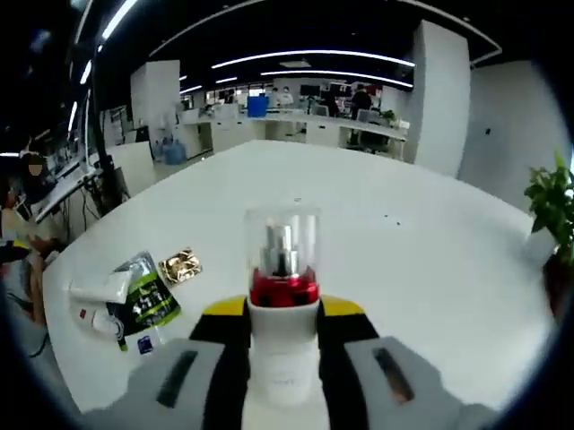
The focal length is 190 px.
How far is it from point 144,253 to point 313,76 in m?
5.78

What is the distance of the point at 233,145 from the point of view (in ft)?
8.42

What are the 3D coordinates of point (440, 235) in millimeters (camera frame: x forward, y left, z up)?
(306, -340, -47)

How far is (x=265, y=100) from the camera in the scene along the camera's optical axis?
2.41 meters

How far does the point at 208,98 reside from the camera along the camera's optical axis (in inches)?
172.97

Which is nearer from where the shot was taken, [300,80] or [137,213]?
[137,213]

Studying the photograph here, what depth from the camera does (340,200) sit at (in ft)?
1.38

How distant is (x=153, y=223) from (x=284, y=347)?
15.25 inches

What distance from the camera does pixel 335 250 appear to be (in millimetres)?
286

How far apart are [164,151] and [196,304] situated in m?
3.75

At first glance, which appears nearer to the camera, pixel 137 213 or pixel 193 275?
pixel 193 275

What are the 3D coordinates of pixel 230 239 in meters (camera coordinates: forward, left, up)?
(0.307, 0.091, -0.043)

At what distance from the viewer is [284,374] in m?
0.13

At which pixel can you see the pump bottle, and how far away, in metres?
(284, 296), 0.087 metres

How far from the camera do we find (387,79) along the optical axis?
3.70 meters

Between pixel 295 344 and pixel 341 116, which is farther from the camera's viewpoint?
pixel 341 116

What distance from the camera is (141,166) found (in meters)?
1.51

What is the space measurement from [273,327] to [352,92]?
191.89 inches
